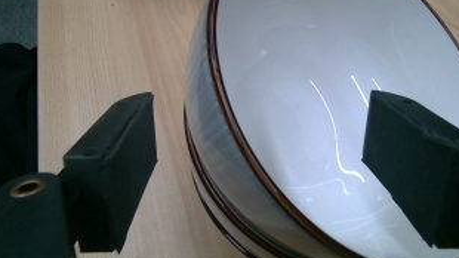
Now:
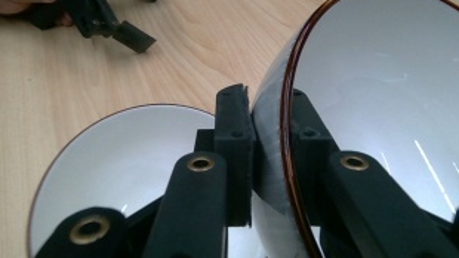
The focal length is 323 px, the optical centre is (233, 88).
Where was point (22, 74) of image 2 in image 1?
out of view
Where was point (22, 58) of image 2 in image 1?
out of view
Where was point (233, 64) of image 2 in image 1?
hidden
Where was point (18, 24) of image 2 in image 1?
out of view
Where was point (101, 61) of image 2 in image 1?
out of view
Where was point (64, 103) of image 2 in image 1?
[151, 29]
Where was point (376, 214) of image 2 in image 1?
on the gripper
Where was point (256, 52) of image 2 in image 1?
out of view
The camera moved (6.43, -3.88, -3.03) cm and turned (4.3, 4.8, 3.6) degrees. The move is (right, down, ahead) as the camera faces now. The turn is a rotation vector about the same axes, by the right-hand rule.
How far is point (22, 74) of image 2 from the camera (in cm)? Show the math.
In image 1: out of view, so can't triangulate
Depth ≈ 32.6 cm
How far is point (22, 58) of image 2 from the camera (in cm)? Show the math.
In image 1: out of view, so can't triangulate
Depth ≈ 34.0 cm
